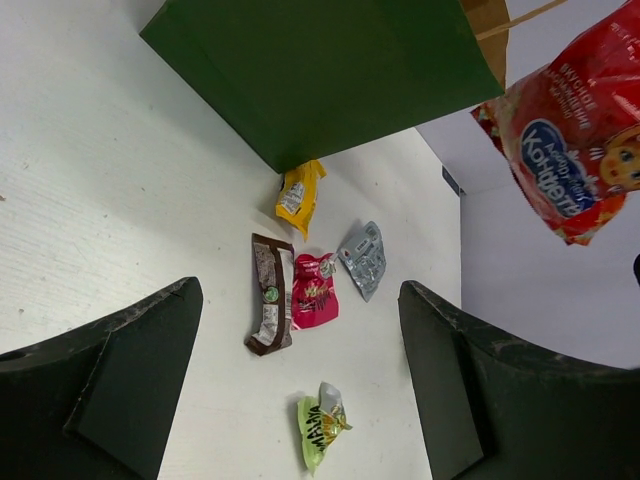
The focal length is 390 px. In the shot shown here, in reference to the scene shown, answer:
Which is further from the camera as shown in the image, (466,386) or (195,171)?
(195,171)

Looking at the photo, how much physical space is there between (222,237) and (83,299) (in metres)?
0.146

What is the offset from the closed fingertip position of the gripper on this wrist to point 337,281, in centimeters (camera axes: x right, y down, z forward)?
(4.1, 3.6, 40.3)

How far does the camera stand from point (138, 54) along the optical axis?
1.203 feet

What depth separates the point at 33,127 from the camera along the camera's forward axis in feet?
0.957

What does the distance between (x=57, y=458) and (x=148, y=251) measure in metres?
0.294

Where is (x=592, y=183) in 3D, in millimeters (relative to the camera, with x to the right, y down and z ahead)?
(275, -59, 381)

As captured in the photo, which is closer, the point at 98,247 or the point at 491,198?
the point at 98,247

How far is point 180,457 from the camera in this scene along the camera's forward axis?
0.339m

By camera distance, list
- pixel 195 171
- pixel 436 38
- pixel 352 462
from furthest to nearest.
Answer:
1. pixel 352 462
2. pixel 195 171
3. pixel 436 38

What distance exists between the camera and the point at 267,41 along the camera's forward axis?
1.058 feet

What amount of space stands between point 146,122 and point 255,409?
0.305 metres

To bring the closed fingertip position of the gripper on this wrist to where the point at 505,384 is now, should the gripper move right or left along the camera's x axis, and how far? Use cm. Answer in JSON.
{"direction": "right", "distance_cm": 3.8}

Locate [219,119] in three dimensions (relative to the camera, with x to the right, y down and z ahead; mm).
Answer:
(-102, -137, 431)

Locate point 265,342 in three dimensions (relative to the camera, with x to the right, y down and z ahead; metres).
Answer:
(-0.049, 0.103, 0.411)

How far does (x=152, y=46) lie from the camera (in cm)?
37.0

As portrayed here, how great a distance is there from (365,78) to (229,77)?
132mm

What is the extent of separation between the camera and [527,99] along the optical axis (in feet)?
1.349

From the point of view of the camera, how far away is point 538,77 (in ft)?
1.315

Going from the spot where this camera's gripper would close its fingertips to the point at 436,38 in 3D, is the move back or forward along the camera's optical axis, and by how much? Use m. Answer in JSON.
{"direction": "forward", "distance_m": 0.128}

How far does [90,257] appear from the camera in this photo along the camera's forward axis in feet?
1.012

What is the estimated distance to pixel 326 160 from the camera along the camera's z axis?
1.888 ft

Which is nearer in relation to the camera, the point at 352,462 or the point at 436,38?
the point at 436,38

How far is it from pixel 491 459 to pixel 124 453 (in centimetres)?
8.1

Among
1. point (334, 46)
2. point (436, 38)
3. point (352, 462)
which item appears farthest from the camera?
point (352, 462)

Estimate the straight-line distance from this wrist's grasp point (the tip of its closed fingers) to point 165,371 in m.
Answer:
0.055

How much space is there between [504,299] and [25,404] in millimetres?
972
